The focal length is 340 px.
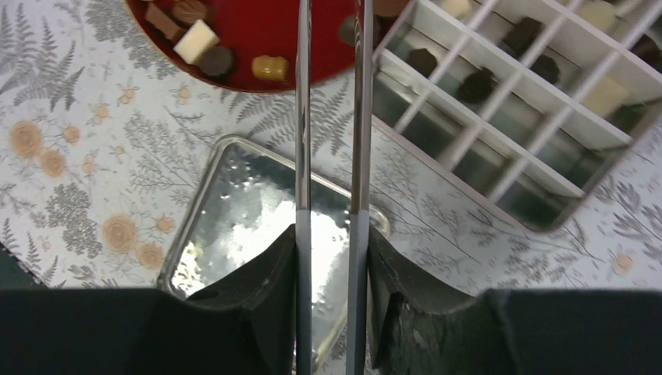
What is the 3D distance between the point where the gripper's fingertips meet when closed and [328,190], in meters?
0.166

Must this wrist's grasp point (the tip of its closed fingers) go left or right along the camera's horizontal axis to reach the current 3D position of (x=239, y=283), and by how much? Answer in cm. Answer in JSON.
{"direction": "left", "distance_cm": 2.3}

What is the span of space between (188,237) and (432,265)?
0.239 meters

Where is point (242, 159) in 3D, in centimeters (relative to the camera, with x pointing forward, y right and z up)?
(32.4, -8.8, 3.0)

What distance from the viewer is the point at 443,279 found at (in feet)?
1.007

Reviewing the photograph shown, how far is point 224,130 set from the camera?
32.6 cm

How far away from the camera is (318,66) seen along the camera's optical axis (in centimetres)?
30.3

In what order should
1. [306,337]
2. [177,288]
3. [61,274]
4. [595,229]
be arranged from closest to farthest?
[306,337]
[595,229]
[177,288]
[61,274]

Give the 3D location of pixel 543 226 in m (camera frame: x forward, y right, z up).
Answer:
(0.248, 0.155, -0.026)

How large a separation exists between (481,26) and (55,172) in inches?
17.50

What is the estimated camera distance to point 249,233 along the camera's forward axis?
1.075ft

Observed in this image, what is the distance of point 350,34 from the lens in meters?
0.281

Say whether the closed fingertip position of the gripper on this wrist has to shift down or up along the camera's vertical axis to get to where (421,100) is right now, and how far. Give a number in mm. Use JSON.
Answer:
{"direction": "up", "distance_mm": 85}

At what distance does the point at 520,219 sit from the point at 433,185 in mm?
78

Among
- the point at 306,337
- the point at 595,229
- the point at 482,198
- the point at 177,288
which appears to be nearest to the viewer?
the point at 306,337

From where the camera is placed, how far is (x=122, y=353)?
0.100 ft

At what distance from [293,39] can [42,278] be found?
37.6 centimetres

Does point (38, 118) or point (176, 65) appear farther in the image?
point (38, 118)

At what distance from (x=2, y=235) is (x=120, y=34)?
262mm

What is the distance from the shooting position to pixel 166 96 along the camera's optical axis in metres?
0.332

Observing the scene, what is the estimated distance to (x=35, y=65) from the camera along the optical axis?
0.351 metres

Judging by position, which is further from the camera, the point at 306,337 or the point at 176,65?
the point at 176,65

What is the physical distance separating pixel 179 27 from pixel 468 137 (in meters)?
0.266

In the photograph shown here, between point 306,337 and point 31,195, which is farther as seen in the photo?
point 31,195

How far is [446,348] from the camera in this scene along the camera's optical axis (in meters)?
0.045

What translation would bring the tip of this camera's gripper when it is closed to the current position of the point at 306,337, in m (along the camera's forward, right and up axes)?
(-0.036, -0.009, -0.031)

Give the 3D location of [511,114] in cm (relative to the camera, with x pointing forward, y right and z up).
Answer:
(28.5, 15.1, 6.5)
